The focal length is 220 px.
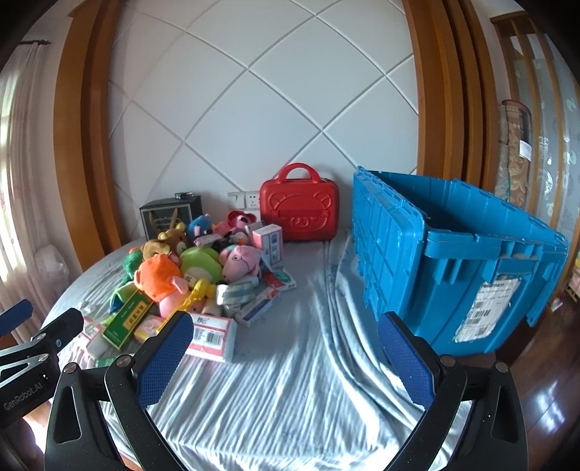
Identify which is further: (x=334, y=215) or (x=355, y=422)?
(x=334, y=215)

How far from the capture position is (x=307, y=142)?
2.781ft

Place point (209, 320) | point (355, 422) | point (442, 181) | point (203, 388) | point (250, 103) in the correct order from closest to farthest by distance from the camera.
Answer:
point (355, 422) → point (203, 388) → point (209, 320) → point (442, 181) → point (250, 103)

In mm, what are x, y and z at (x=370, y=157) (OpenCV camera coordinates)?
(344, -367, 819)

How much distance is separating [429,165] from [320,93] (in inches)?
21.50

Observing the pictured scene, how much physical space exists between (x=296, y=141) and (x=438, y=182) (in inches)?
23.08

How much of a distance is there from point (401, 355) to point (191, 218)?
3.041 feet

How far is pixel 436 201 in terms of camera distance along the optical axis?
0.67m

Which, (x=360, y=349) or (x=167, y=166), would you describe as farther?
(x=167, y=166)

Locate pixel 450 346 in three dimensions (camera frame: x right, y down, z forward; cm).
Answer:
(31.3, 19.0, 30.8)

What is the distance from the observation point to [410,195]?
2.259 ft

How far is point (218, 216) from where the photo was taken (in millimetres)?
986

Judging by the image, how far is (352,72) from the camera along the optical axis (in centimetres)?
67.6

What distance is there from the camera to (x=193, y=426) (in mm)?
254

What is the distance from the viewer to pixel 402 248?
0.812ft

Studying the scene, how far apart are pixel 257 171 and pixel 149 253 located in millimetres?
553

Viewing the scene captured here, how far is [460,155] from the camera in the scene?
680 mm

